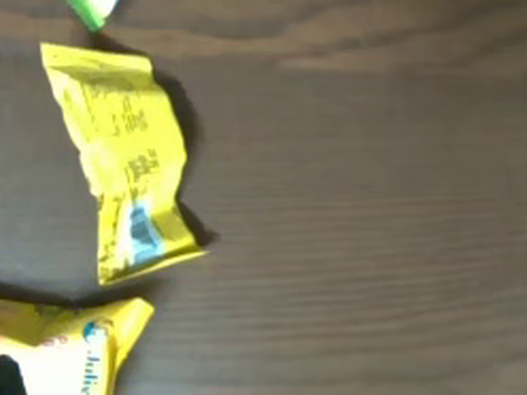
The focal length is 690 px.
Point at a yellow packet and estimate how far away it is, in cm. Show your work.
Position in the image: (109, 94)
Opposite edges: (100, 53), (155, 269)
Span in pixels = √((155 - 100)² + (269 - 53)²) = 223 px
Physical span ≈ 10.6 cm
Depth = focal length × physical span / span in pixels = 690 × 10.6 / 223 = 32.8 cm
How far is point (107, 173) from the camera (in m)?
0.307
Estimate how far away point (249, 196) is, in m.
0.355
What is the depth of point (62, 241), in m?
0.333
